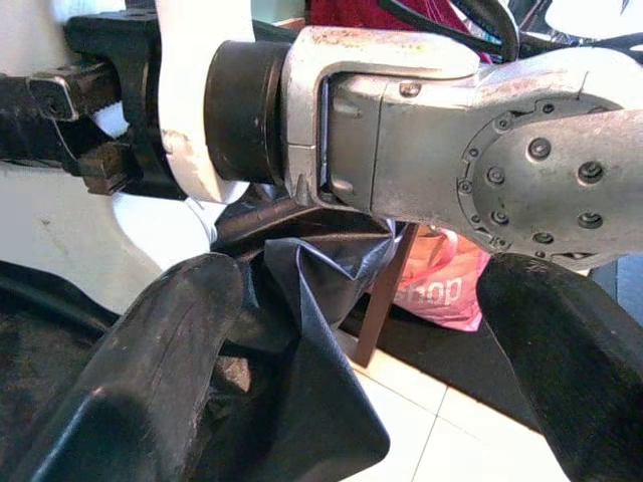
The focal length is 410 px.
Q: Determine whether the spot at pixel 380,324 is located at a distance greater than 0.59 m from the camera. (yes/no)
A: Yes
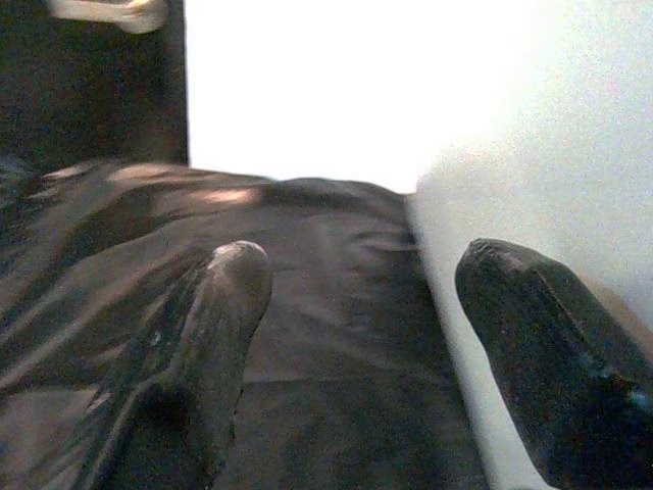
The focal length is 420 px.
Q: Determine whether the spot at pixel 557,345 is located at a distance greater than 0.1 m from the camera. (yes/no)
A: No
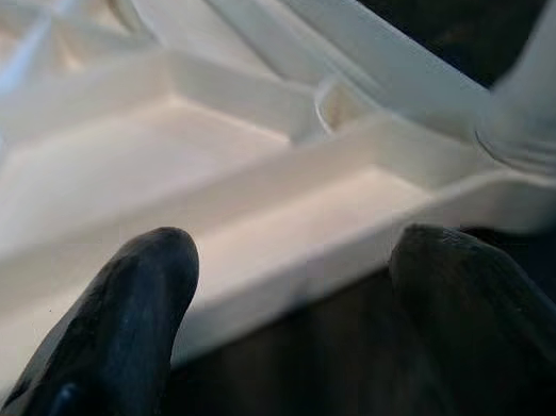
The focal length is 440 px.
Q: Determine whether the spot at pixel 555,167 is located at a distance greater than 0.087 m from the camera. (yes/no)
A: Yes
